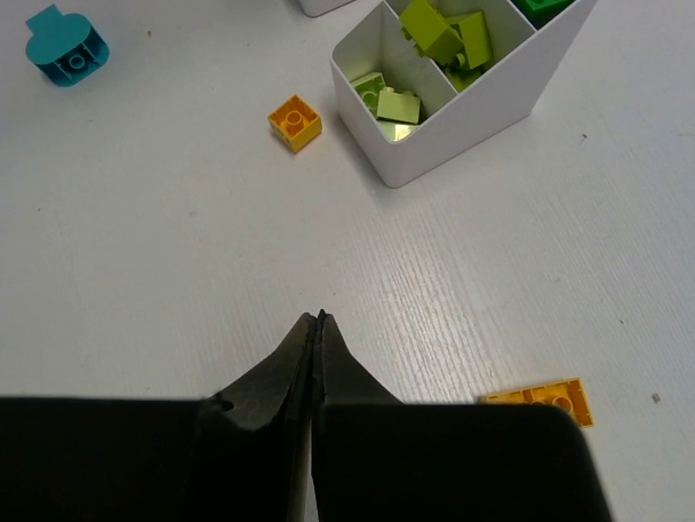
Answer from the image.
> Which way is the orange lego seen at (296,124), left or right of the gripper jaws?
left
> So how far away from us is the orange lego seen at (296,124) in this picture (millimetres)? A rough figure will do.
366
